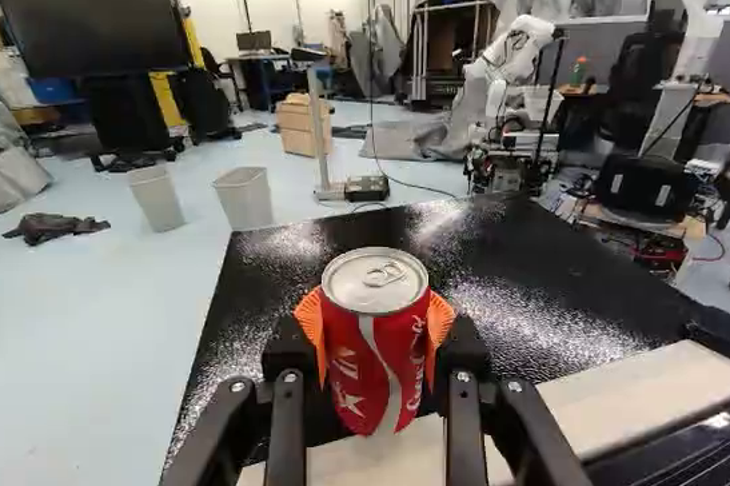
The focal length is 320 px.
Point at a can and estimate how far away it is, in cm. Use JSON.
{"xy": [377, 339], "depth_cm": 15.4}
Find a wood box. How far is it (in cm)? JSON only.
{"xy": [303, 127], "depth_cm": 347.5}
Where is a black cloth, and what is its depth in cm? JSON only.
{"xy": [54, 228], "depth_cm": 219.5}
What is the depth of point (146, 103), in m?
3.399
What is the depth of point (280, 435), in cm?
10.3
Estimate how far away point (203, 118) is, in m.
4.275
